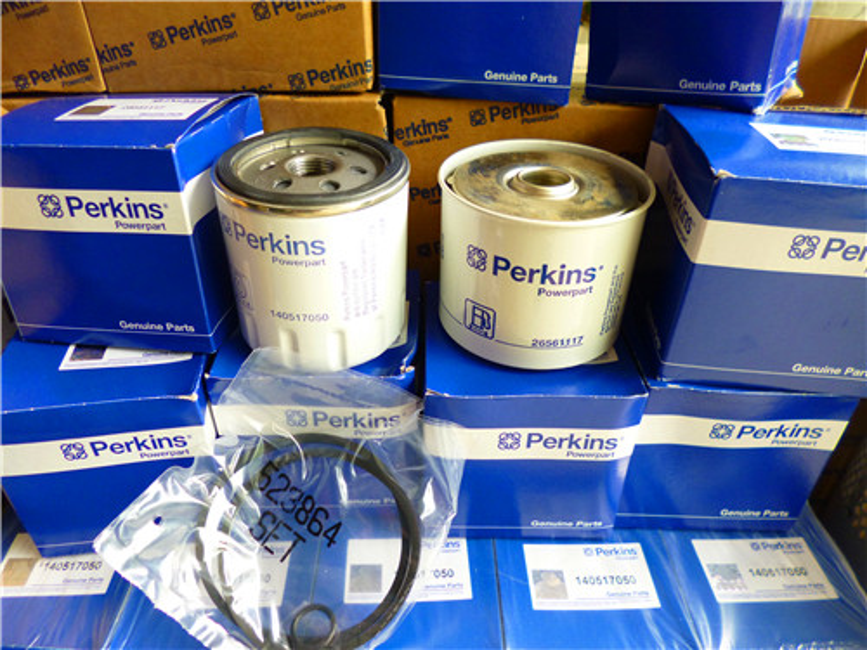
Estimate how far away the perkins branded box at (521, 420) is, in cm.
30.6
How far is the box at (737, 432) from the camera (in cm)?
30.7
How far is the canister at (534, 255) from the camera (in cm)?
27.0
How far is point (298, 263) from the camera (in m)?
0.228
